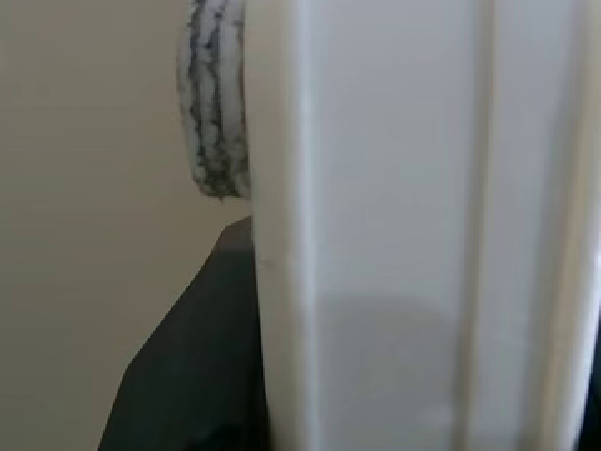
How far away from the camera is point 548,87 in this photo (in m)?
0.056

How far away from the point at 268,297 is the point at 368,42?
24 mm

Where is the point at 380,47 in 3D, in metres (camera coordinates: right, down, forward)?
(0.007, -0.015, 0.056)

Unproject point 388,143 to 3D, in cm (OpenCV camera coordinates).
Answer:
(0.8, -0.7, 5.7)

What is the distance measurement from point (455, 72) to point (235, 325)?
0.033 m

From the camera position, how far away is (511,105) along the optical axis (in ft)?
0.184

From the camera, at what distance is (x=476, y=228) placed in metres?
0.058

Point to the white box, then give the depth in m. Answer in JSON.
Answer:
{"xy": [438, 198], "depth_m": 0.057}

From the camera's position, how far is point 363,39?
0.183ft

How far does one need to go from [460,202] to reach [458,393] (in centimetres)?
1.7

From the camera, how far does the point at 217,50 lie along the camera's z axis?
62mm

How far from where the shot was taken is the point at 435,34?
0.056 m

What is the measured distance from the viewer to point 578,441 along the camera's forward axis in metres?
0.060

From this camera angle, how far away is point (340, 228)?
5.8 centimetres
